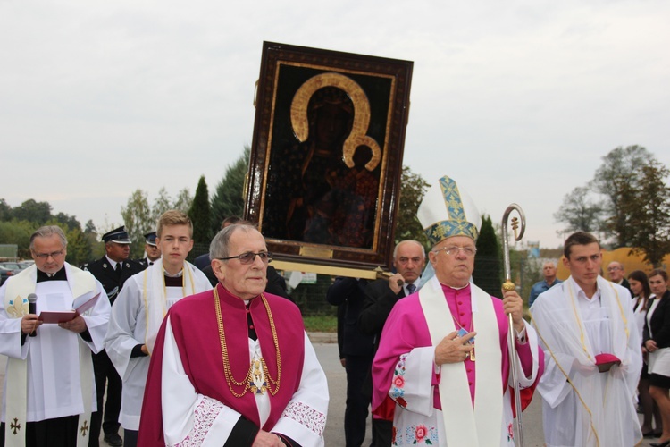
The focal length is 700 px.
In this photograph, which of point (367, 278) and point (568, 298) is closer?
point (568, 298)

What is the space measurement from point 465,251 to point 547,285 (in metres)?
6.84

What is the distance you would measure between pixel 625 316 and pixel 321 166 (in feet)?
10.3

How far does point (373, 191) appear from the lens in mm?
6828

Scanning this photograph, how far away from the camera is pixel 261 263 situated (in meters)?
3.38

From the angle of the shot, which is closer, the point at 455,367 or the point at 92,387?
the point at 455,367

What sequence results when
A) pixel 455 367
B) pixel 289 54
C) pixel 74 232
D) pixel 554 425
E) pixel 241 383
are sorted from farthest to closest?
pixel 74 232 > pixel 289 54 > pixel 554 425 > pixel 455 367 > pixel 241 383

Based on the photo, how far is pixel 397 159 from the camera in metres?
6.84

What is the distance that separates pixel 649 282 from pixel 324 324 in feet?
34.2

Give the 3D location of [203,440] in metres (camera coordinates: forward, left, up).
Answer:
(3.11, 0.59, -0.97)

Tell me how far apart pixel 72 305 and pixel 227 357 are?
2.53m

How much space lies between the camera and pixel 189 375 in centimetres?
327

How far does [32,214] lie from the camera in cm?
7931

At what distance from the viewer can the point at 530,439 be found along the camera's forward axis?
7.94 m

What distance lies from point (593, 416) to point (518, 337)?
133 centimetres

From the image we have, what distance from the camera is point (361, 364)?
6750 millimetres

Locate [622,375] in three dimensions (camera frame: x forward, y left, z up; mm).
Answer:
(4836, -1995, -1052)

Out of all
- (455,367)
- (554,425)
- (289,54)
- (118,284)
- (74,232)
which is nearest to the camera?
(455,367)

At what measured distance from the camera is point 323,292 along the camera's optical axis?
62.6 feet

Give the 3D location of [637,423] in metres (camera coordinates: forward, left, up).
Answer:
(4.84, -2.10, -1.39)

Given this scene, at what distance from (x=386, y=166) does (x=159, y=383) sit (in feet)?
13.2

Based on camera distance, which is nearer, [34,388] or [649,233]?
[34,388]

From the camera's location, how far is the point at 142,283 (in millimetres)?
4910
